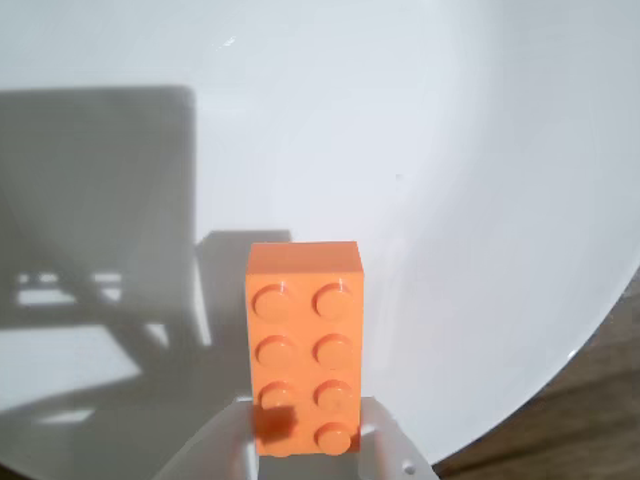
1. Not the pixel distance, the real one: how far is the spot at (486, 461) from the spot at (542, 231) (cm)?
6.1 centimeters
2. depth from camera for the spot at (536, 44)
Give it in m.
0.105 meters
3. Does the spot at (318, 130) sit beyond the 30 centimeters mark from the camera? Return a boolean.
false
